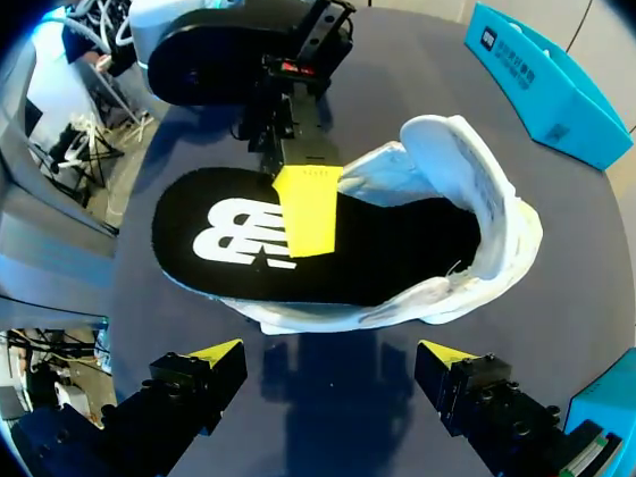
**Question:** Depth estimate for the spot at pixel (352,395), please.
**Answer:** 0.178m.

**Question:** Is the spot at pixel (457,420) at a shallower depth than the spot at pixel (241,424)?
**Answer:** Yes.

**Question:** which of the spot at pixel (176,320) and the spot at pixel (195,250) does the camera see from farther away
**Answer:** The spot at pixel (176,320).

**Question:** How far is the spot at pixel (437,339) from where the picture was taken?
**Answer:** 0.186m.

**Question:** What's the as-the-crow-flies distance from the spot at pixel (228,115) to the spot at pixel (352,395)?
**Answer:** 0.385m.

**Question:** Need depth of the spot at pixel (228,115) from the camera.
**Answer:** 0.305m.

